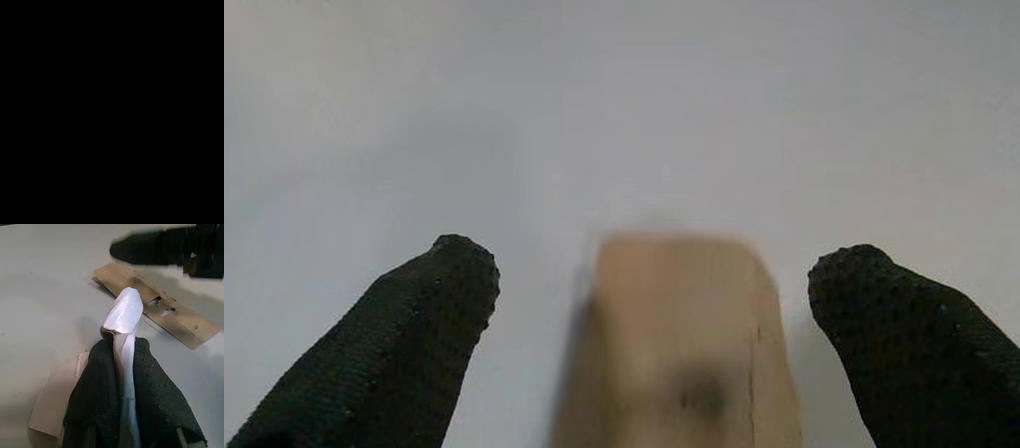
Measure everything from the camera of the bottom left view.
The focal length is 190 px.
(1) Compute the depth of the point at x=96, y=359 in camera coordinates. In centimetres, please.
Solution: The depth is 7.0 cm.
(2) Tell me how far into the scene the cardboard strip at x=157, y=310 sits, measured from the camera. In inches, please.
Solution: I'd say 9.0 in.
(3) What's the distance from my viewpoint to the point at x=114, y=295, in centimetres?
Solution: Around 24.9 cm.
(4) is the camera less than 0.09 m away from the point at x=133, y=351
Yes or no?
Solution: yes
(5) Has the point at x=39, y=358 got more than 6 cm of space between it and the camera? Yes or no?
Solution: yes
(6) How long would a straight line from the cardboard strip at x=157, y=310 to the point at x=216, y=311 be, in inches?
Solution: 3.0 in or so.
